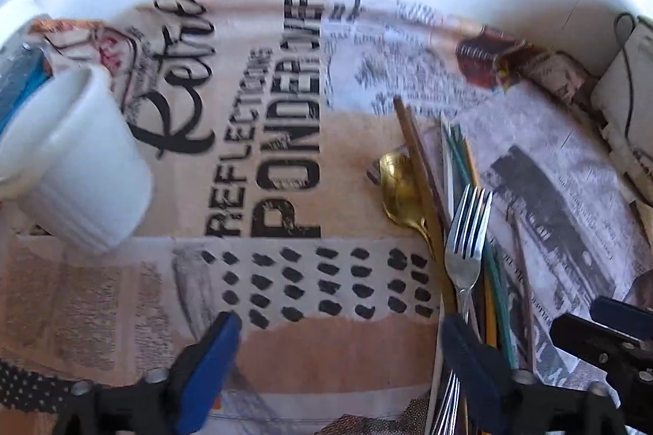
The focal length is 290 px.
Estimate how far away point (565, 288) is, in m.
0.171
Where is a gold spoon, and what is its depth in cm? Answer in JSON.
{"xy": [403, 208], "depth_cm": 17.5}
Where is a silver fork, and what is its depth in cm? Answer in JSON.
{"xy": [464, 244], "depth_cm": 15.7}
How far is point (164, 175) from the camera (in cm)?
17.5
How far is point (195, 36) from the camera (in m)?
0.249
